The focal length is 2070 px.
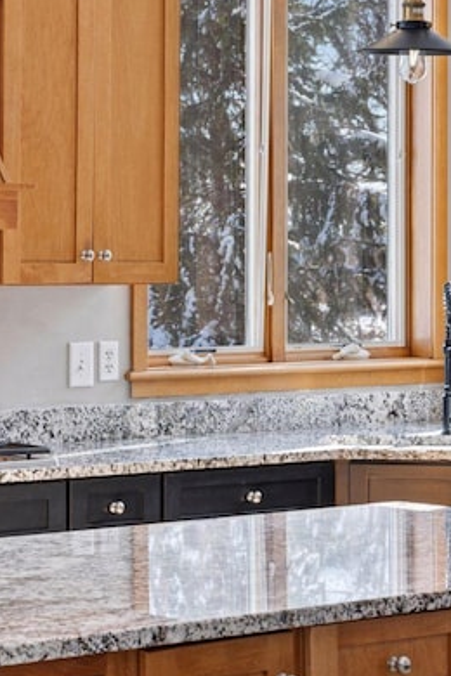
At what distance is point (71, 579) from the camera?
10.8 feet

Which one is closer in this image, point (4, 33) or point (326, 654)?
point (326, 654)

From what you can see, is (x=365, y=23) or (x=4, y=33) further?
(x=365, y=23)

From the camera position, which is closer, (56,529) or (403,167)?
(56,529)

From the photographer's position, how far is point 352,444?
222 inches

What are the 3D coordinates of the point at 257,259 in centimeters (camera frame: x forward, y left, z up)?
(628, -10, 24)

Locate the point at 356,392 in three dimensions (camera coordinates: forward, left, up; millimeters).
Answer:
(6359, -402, -167)

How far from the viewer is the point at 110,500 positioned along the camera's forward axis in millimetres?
5101

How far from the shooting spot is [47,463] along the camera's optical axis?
16.3ft

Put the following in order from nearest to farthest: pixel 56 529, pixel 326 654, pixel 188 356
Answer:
pixel 326 654 → pixel 56 529 → pixel 188 356

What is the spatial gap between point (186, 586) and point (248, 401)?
284cm

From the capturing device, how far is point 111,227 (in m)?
5.51

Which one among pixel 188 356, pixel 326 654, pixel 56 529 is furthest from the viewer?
pixel 188 356

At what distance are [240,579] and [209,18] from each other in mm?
3129

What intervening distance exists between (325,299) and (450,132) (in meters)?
0.69

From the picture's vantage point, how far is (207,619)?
2.96 m

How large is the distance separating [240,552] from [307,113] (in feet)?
9.77

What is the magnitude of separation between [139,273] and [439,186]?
1.39 metres

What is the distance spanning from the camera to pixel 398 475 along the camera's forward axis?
5.55 meters

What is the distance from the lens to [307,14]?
6364mm

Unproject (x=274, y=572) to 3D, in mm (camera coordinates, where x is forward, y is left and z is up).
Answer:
(3398, -81, -383)

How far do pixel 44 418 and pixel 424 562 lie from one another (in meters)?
2.30

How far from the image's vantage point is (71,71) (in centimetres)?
540
